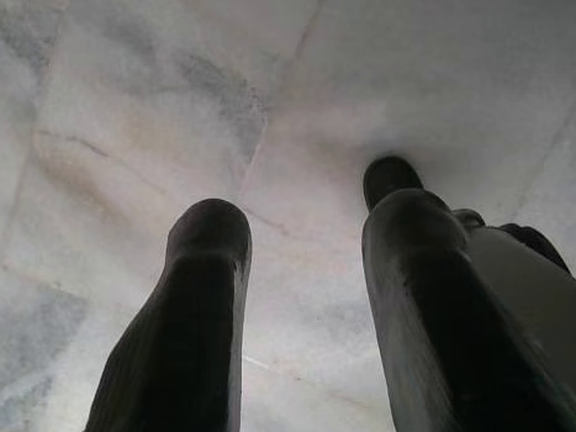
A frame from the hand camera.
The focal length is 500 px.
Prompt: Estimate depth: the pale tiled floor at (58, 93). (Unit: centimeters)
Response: approximately 60.6 cm

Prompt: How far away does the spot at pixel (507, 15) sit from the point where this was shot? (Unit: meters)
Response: approximately 0.556 m

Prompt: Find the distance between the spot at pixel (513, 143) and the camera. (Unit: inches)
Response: approximately 23.0 in

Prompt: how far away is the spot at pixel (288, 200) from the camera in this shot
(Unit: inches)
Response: approximately 24.2 in

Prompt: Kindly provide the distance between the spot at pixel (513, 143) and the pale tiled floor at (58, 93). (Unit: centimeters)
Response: approximately 54.5 cm

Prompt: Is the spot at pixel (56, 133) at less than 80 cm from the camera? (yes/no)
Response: yes

